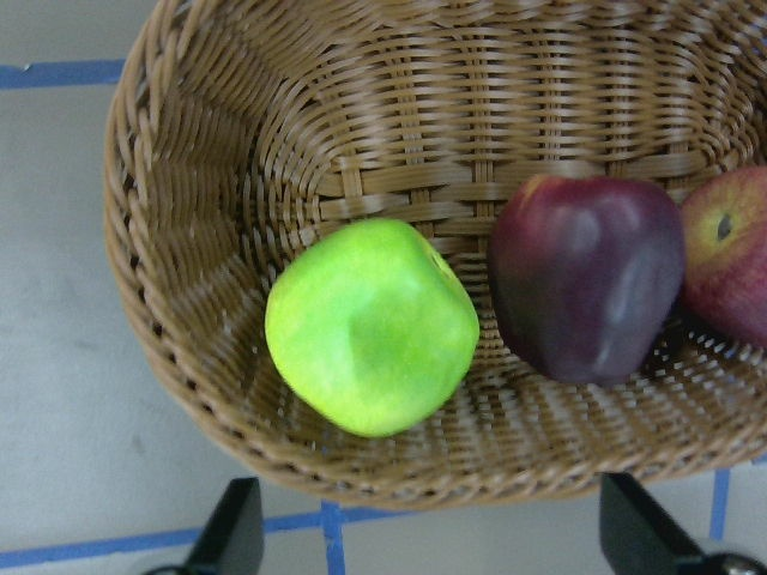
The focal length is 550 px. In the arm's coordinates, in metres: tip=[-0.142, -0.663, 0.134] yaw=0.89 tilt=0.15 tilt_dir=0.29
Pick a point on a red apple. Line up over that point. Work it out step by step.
Red apple: pixel (725, 212)
Spot straight below the gripper: (401, 419)
Offset right in the picture ≈ 0.147 m
Offset up in the picture ≈ 0.074 m
Picture right, in the arm's axes = (cos(yaw), sin(yaw)) = (cos(0.89), sin(0.89)) = (0.629, 0.777)
Picture up, in the arm's axes = (-sin(yaw), cos(yaw)) = (-0.777, 0.629)
Move = offset right × picture right + offset up × picture up = 0.147 × (0.629, 0.777) + 0.074 × (-0.777, 0.629) = (0.035, 0.161) m
New position = tip + move = (-0.142, -0.663) + (0.035, 0.161) = (-0.107, -0.502) m
Length of the move = √(0.035² + 0.161²) = 0.165 m
Lined up before the move (within 0.02 m)? 0.165 ≥ 0.02, so no
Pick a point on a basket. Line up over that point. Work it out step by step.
Basket: pixel (272, 122)
Spot straight below the gripper: (401, 419)
Offset right in the picture ≈ -0.046 m
Offset up in the picture ≈ 0.116 m
Picture right, in the arm's axes = (cos(yaw), sin(yaw)) = (cos(0.89), sin(0.89)) = (0.629, 0.777)
Picture up, in the arm's axes = (-sin(yaw), cos(yaw)) = (-0.777, 0.629)
Move = offset right × picture right + offset up × picture up = -0.046 × (0.629, 0.777) + 0.116 × (-0.777, 0.629) = (-0.119, 0.037) m
New position = tip + move = (-0.142, -0.663) + (-0.119, 0.037) = (-0.261, -0.626) m
Length of the move = √((-0.119)² + 0.037²) = 0.125 m
Lined up before the move (within 0.02 m)? 0.125 ≥ 0.02, so no
